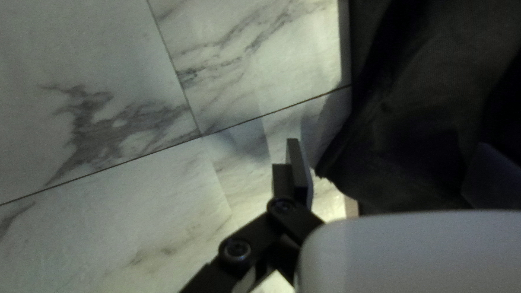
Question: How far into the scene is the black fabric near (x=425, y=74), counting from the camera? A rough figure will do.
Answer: I'd say 142 mm.

